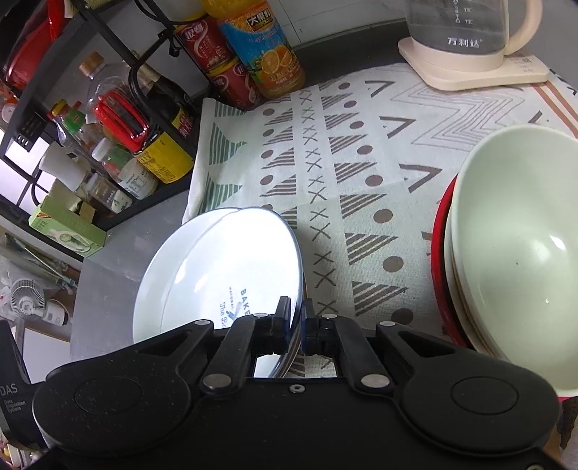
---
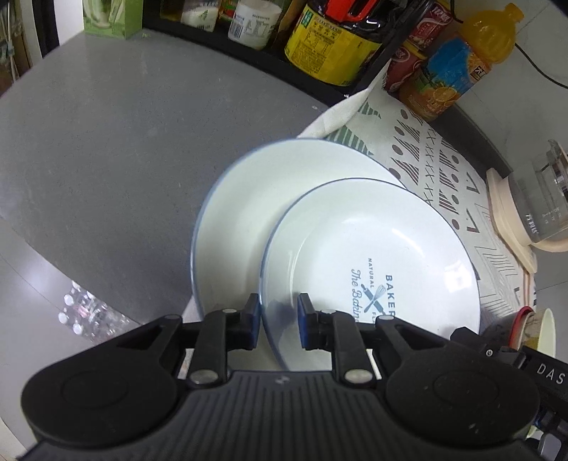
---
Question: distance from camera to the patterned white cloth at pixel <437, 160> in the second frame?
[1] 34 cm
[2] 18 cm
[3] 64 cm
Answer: 1

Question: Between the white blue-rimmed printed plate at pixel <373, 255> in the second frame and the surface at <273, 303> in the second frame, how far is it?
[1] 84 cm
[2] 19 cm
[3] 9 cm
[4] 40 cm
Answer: 3

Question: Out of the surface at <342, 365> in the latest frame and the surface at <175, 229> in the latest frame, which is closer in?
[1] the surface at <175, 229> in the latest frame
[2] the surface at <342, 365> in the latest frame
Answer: 2

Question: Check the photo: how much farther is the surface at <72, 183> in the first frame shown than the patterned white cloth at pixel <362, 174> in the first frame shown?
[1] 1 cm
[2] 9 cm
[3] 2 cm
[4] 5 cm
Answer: 2

